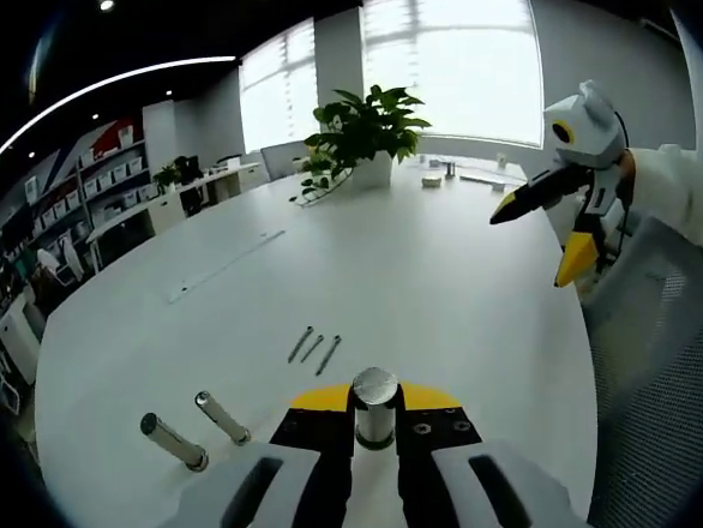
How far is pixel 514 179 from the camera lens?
94.8cm

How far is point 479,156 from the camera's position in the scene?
1.951 meters

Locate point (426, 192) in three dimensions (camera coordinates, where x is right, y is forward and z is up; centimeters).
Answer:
(23.0, 74.6, 22.4)

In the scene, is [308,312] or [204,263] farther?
[204,263]

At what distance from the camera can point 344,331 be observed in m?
0.268

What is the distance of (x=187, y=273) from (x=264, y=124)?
12.350ft

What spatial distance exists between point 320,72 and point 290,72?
2.179ft

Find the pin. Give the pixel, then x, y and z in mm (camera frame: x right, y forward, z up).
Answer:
(376, 385), at (11, 107, -56)

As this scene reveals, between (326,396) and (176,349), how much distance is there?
0.273 meters

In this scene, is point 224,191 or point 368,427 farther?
point 224,191

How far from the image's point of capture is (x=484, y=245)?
40.7 cm

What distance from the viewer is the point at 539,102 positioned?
4.611ft

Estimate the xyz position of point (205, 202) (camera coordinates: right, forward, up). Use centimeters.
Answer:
(-244.2, 365.3, 104.0)

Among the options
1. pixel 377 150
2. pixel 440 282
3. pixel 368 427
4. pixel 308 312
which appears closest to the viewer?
pixel 368 427

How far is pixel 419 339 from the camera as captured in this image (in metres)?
0.245

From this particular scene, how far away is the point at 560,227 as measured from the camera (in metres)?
1.709

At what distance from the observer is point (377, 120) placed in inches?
28.41

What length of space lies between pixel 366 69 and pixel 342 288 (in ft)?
9.024
